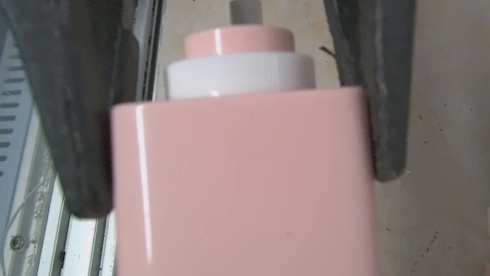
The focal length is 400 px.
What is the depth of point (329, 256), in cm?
7.4
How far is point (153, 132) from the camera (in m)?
0.072
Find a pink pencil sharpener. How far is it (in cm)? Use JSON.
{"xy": [248, 263], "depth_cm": 7.3}
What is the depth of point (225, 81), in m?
0.076
